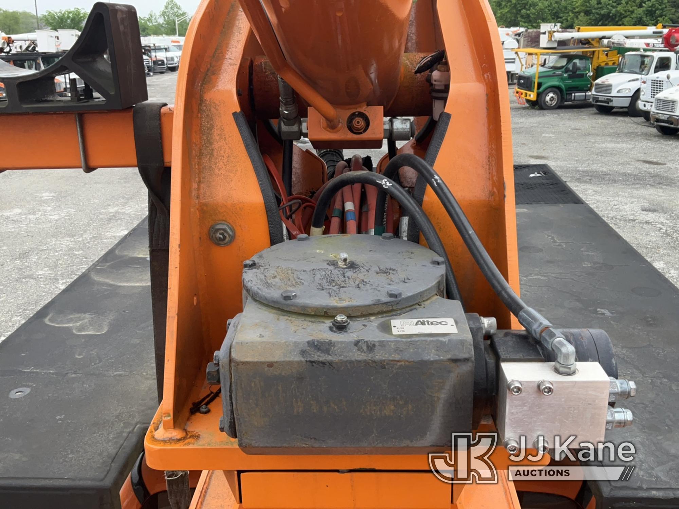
[INFO] the hydraulic elbow fitting @ (549, 340) depth estimate (centimeters): 112.4
[INFO] the round gearbox cover plate depth estimate (centimeters): 124.7
[INFO] the gray gearbox housing depth estimate (centimeters): 111.6
